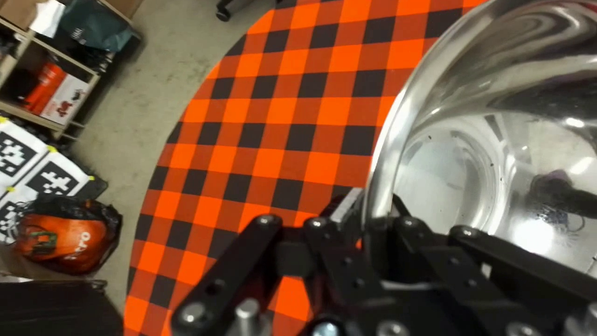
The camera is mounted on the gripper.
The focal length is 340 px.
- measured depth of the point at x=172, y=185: 56.2 centimetres
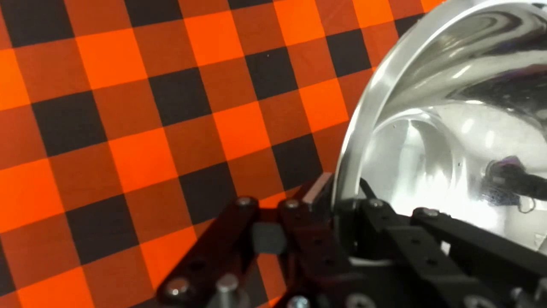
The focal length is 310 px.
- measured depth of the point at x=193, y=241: 24.3 centimetres
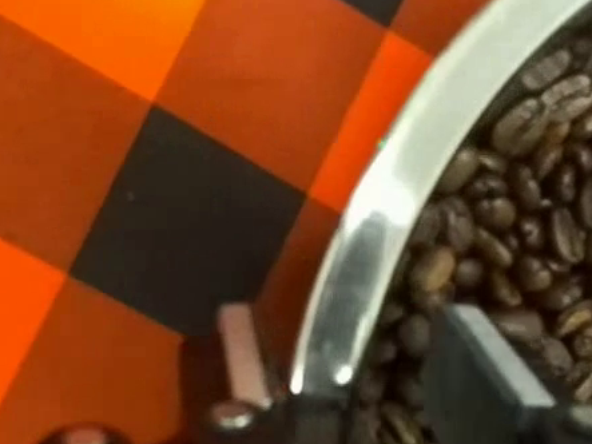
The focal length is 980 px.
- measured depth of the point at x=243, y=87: 21.0 centimetres
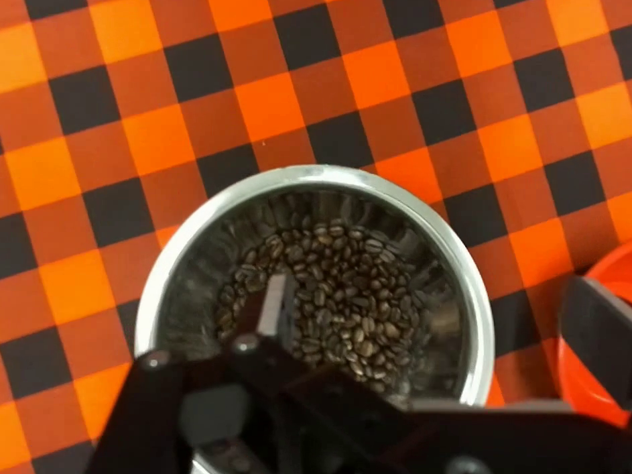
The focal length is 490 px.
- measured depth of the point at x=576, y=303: 14.9 centimetres
